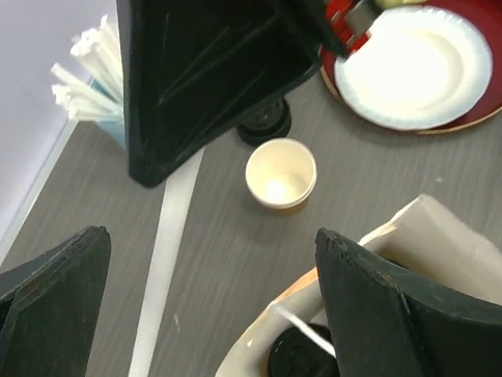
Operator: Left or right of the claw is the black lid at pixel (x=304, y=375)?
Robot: Right.
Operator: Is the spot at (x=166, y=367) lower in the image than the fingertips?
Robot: Yes.
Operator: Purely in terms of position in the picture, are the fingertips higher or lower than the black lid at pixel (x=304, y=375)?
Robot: Higher.
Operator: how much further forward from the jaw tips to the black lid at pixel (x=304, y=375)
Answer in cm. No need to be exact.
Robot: 3 cm.
